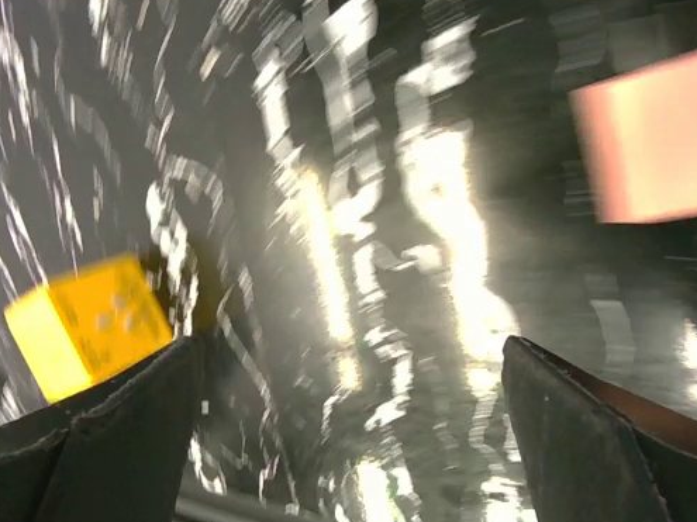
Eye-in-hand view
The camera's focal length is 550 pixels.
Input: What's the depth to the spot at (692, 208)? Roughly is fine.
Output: roughly 6 inches
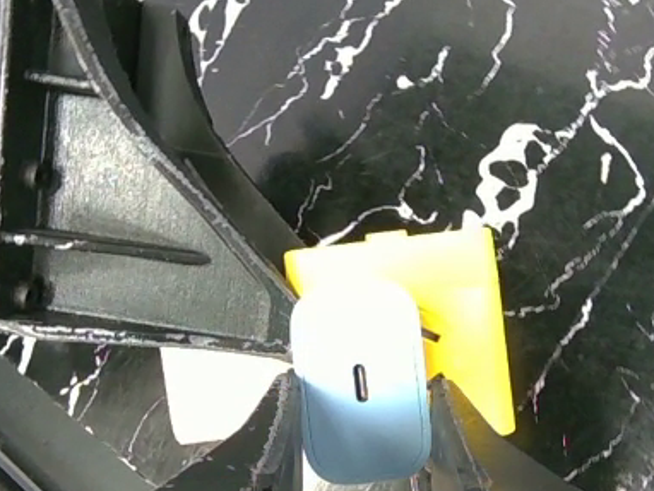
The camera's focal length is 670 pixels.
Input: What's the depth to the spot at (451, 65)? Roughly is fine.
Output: roughly 11 inches
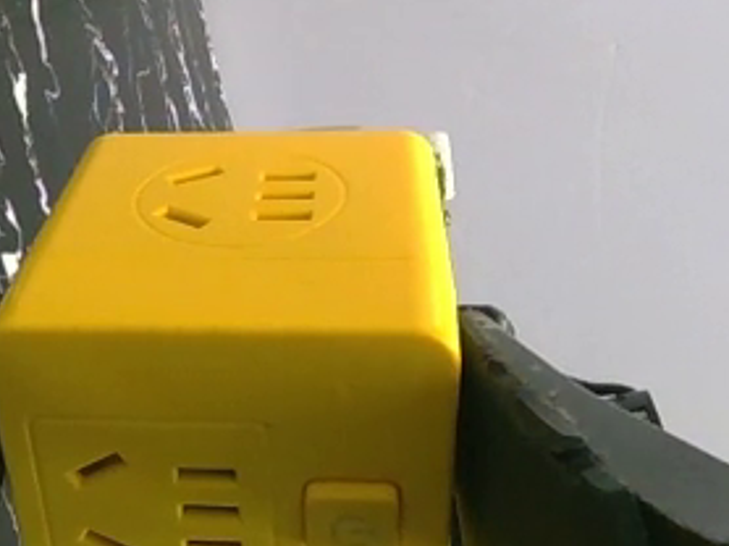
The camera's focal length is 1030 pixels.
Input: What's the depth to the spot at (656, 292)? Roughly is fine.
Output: roughly 33 inches
